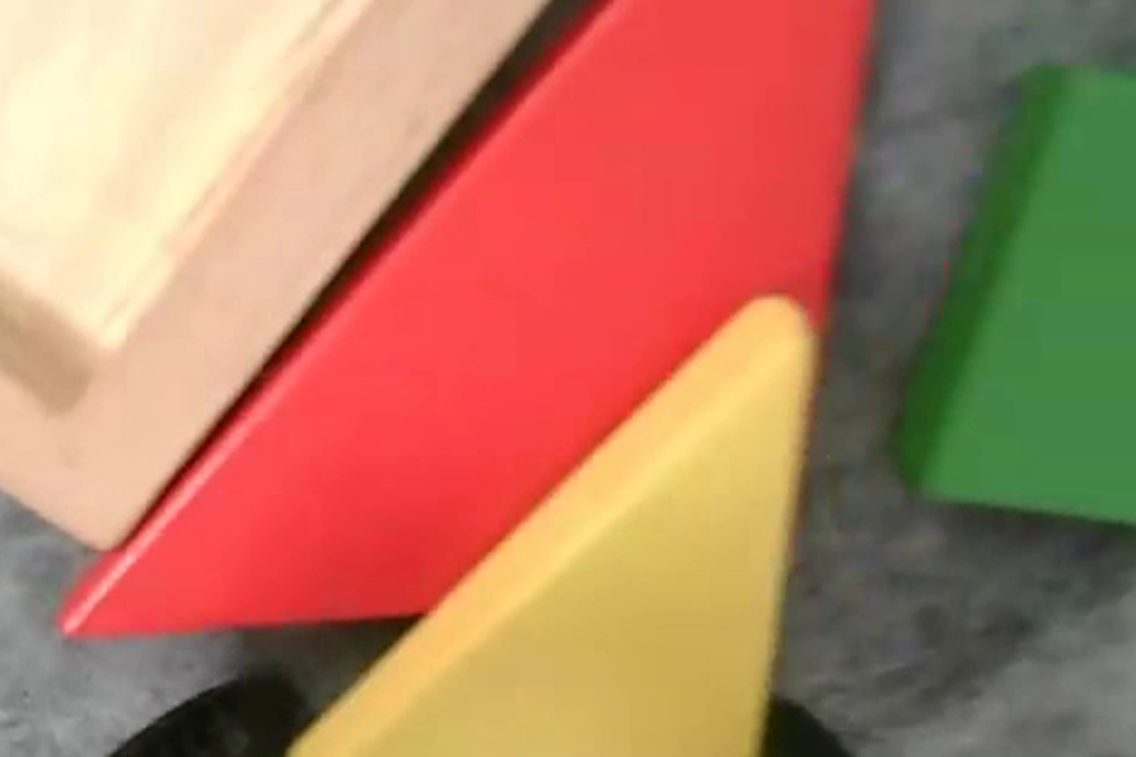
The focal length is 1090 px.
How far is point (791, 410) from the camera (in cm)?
8.6
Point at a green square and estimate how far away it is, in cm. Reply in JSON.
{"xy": [1044, 380], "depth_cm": 9.2}
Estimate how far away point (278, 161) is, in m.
0.086
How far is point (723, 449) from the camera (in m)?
0.088
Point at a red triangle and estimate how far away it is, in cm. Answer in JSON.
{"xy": [655, 191], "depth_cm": 8.5}
